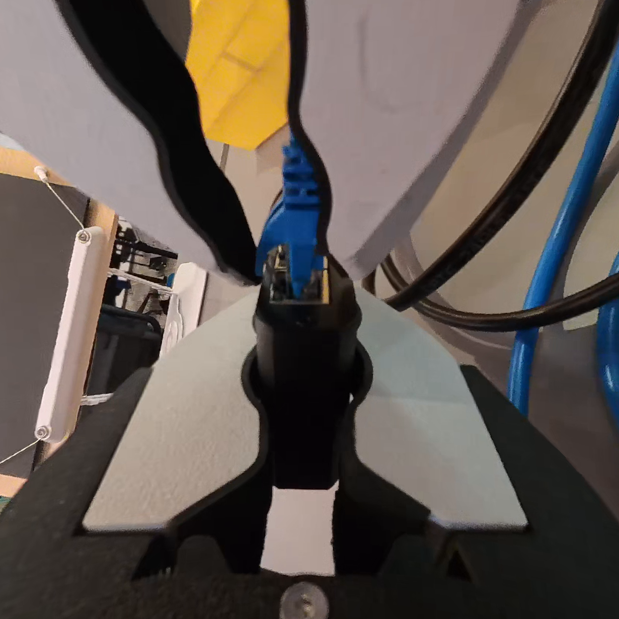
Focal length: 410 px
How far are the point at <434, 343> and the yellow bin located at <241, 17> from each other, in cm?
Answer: approximately 23 cm
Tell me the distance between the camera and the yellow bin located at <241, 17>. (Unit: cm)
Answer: approximately 23 cm
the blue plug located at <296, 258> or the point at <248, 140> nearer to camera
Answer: the blue plug located at <296, 258>
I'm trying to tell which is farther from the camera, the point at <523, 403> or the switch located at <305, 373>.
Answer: the point at <523, 403>
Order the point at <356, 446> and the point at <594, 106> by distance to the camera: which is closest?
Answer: the point at <356, 446>
